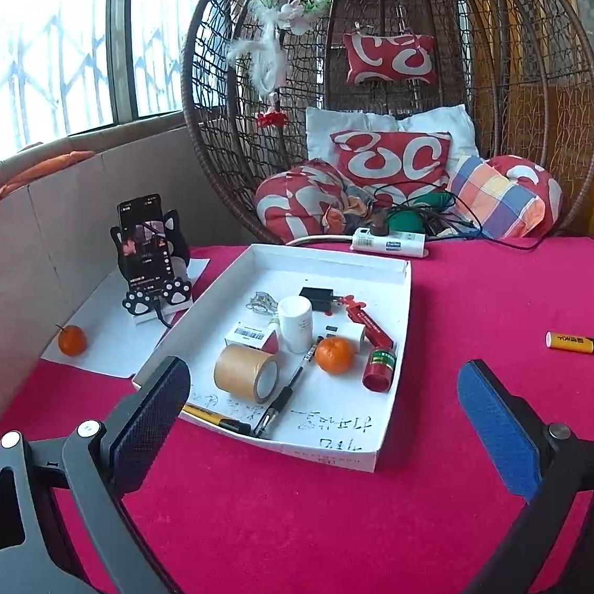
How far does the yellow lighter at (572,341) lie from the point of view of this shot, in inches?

12.0 in.

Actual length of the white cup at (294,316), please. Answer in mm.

66 mm.

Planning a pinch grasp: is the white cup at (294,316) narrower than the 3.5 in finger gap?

Yes.

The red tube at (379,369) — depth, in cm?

29.9 cm.

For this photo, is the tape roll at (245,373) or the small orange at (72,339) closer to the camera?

The tape roll.

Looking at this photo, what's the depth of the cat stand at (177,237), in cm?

47.8 cm.

